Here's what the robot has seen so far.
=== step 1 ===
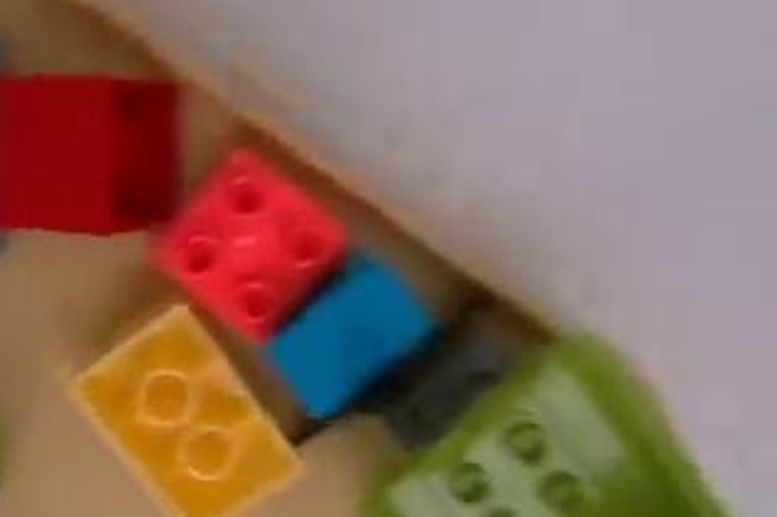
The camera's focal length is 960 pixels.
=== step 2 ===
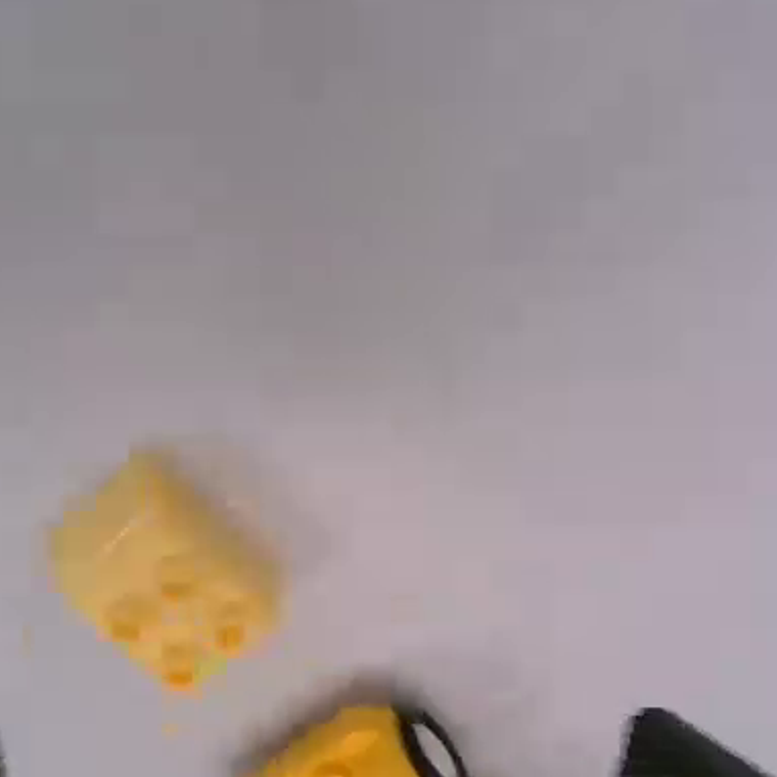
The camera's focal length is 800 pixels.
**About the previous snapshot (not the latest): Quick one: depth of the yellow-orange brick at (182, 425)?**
approximately 227 millimetres

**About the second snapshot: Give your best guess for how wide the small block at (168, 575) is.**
approximately 49 millimetres

